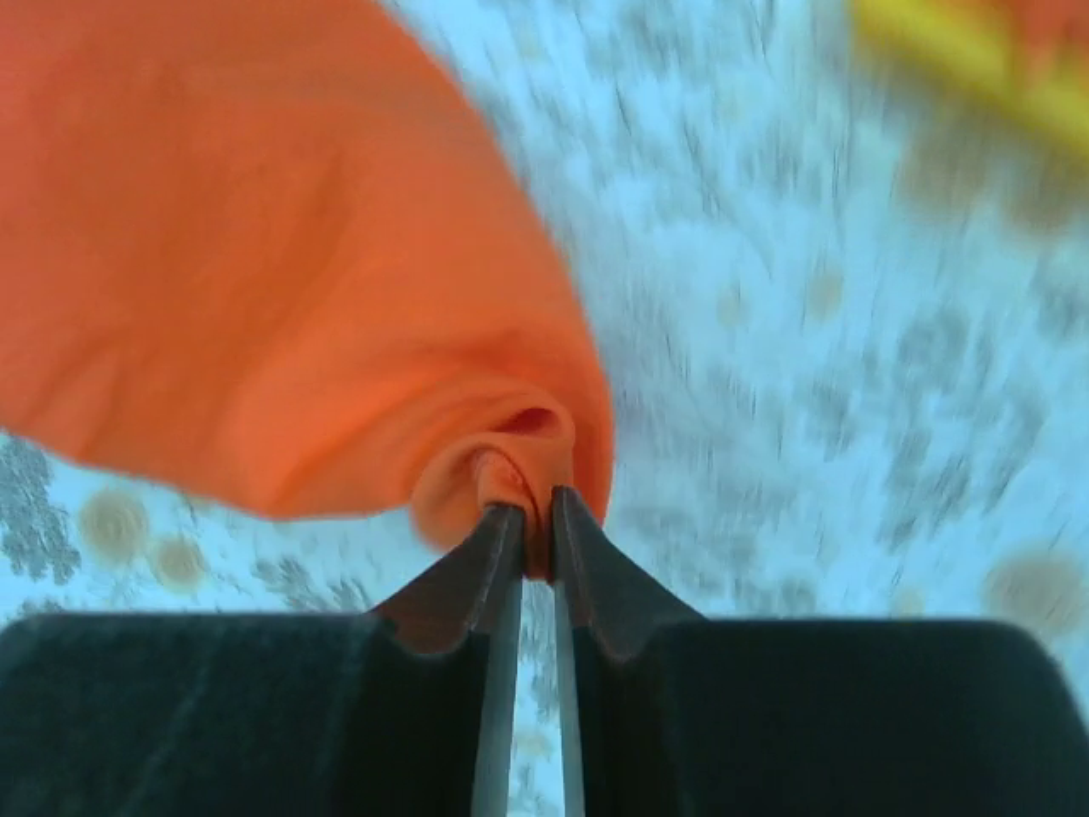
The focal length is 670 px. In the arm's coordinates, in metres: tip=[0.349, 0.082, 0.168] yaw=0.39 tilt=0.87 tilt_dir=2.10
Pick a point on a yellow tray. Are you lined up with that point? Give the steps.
Yellow tray: at (958, 43)
Spot straight below the gripper: (538, 502)
Gap right in the image ≈ 0.127 m
Gap up in the image ≈ 0.145 m
Image right, in the arm's axes = (cos(yaw), sin(yaw)) = (cos(0.39), sin(0.39)) = (0.925, 0.380)
Image up, in the arm's axes = (-sin(yaw), cos(yaw)) = (-0.380, 0.925)
Move = gap right × image right + gap up × image up = 0.127 × (0.925, 0.380) + 0.145 × (-0.380, 0.925) = (0.062, 0.182) m
New position = tip + move = (0.349, 0.082) + (0.062, 0.182) = (0.411, 0.264) m
Length of the move = √(0.062² + 0.182²) = 0.192 m
Lined up (within 0.02 m)? 0.192 ≥ 0.02, so no
